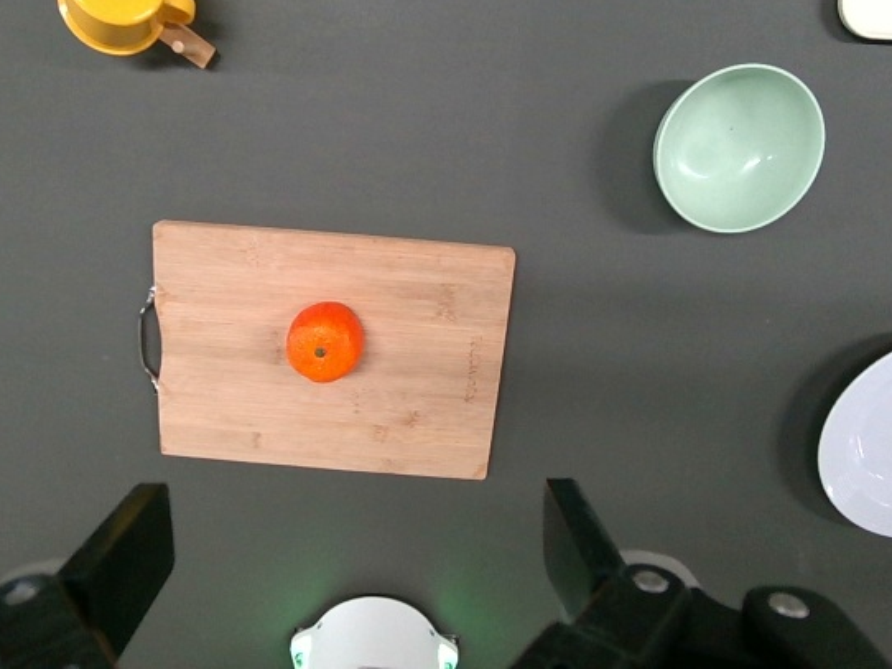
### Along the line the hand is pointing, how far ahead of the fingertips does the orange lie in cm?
38.1

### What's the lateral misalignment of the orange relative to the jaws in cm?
5.3 left

